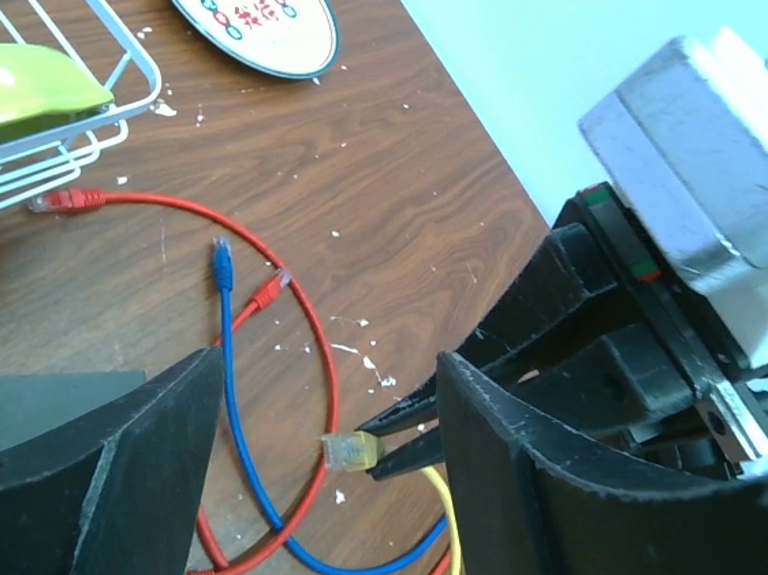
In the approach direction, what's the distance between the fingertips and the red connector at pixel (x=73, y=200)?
17.2 centimetres
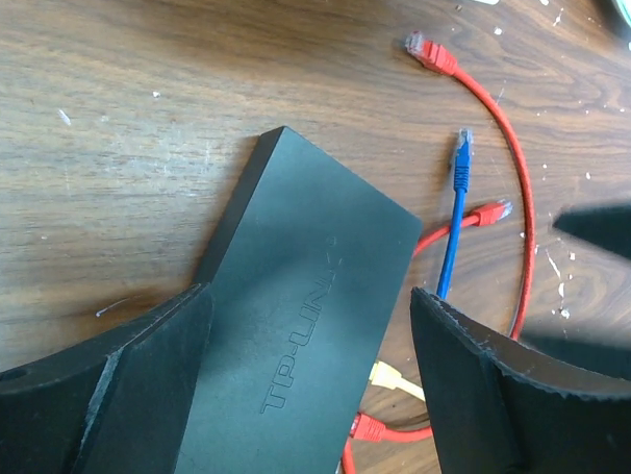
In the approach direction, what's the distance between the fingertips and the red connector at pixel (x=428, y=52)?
16.7 centimetres
